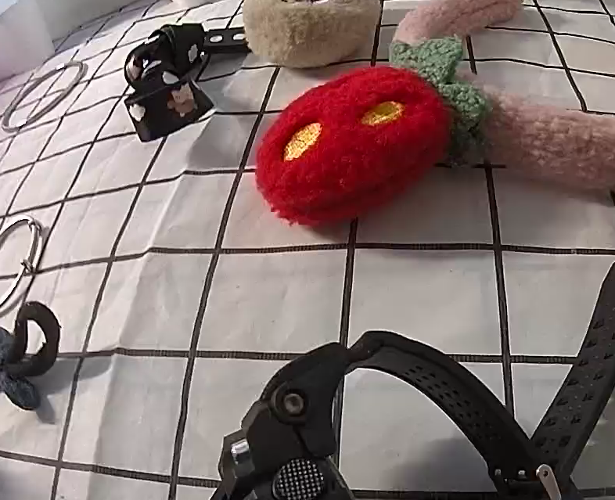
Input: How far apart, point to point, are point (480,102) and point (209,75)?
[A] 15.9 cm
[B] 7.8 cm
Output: [A] 15.9 cm
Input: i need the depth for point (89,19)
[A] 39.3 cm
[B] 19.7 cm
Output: [A] 39.3 cm
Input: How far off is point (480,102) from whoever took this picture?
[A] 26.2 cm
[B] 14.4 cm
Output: [B] 14.4 cm
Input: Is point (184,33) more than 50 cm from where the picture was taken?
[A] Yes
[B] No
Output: [B] No
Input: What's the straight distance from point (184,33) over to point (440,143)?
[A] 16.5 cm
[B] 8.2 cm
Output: [A] 16.5 cm
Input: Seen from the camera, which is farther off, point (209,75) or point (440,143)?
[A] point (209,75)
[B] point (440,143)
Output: [A] point (209,75)
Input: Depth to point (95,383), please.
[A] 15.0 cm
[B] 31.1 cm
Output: [A] 15.0 cm
